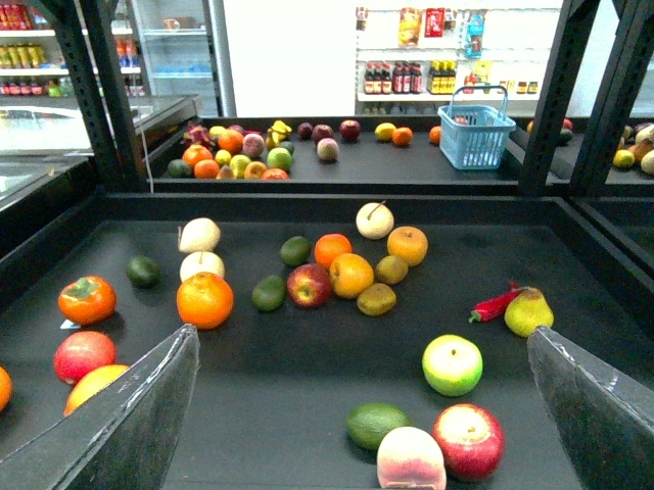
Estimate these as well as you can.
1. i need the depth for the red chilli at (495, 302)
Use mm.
725
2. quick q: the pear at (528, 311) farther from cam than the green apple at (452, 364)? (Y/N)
Y
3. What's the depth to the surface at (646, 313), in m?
0.694
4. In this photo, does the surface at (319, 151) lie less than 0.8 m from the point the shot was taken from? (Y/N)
N
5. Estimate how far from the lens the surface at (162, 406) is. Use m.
0.082
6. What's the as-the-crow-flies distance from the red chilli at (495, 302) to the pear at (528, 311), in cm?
7.3
